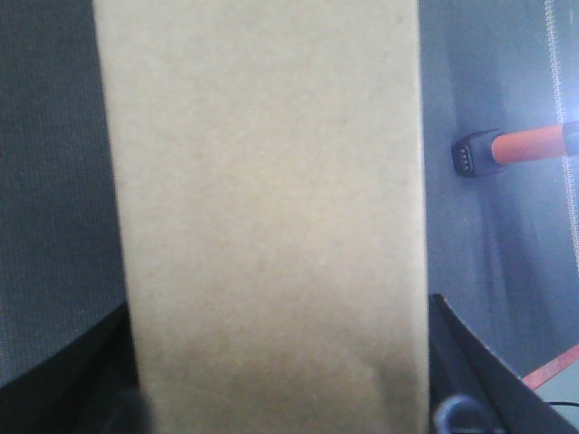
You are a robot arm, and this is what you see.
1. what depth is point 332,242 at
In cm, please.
7.9 centimeters
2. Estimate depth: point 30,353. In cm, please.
25.3 centimeters
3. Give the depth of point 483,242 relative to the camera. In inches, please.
19.4 inches
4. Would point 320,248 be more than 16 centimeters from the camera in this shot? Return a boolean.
false
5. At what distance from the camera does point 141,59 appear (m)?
0.078 meters
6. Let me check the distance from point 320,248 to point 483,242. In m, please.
0.467 meters
